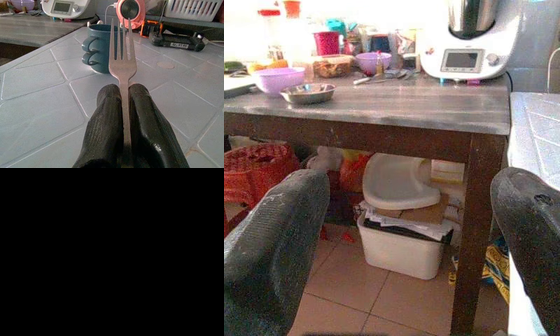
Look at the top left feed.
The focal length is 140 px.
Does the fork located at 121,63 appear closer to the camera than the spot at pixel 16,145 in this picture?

Yes

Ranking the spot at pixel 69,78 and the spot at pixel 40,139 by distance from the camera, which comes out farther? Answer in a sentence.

In this photo, of the spot at pixel 69,78 and the spot at pixel 40,139, the more distant one is the spot at pixel 69,78.

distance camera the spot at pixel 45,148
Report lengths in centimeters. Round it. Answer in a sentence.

Judging by eye, the spot at pixel 45,148 is 16 cm from the camera.

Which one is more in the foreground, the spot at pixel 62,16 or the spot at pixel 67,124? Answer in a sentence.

Of the spot at pixel 67,124 and the spot at pixel 62,16, the one nearer the lens is the spot at pixel 67,124.

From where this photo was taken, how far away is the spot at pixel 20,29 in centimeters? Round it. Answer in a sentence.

The spot at pixel 20,29 appears at a camera distance of 56 cm.

